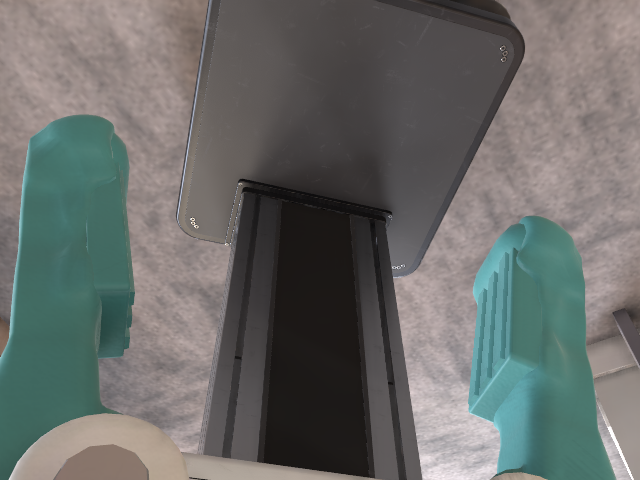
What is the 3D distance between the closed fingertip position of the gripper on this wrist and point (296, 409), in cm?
53.2

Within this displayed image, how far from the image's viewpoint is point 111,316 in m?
0.09

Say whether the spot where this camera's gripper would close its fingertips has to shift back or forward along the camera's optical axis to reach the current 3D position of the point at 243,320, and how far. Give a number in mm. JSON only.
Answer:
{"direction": "forward", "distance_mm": 580}

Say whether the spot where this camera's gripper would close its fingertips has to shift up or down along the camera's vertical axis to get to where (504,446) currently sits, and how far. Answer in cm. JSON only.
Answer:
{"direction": "down", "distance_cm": 3.8}

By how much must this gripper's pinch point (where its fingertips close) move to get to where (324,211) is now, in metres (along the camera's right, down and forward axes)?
(0.007, -0.036, 0.778)

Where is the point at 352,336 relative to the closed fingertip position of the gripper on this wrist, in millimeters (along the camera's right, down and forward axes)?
(39, 121, 600)

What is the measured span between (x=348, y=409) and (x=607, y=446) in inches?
58.26

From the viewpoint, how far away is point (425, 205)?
0.92 m

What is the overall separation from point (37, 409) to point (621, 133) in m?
1.23

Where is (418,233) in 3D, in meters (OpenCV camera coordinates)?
(0.156, -0.010, 0.959)

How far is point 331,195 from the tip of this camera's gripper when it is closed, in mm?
791

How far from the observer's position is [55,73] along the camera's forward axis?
104.6 centimetres

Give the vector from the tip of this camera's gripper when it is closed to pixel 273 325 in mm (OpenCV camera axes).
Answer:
(-53, 105, 579)

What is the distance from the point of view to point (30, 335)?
7.5 cm

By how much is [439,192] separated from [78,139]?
2.757ft

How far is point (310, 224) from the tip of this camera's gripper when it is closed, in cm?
74.5

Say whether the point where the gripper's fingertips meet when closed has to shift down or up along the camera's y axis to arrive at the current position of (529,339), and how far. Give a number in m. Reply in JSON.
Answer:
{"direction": "down", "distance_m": 0.022}

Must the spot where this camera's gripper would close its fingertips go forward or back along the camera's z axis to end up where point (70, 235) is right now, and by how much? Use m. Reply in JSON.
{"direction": "back", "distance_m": 0.034}

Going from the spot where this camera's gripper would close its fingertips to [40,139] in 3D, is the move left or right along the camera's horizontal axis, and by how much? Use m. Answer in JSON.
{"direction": "left", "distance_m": 0.045}

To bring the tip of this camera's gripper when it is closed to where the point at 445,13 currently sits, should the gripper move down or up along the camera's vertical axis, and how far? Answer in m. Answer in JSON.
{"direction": "up", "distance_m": 0.271}
